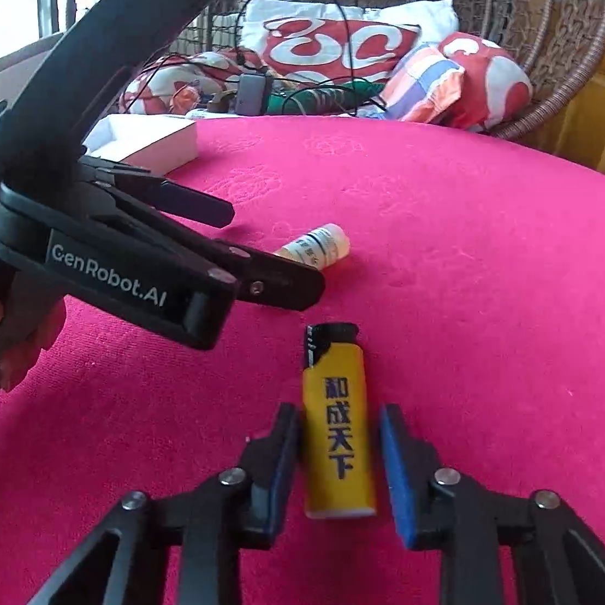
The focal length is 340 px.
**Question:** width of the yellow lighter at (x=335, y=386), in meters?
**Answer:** 0.022 m

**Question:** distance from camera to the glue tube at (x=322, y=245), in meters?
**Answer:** 0.170 m

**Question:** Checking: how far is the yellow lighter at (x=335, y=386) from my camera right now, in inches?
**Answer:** 4.8 in

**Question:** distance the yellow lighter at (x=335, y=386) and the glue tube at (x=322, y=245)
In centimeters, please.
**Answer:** 8.0 cm

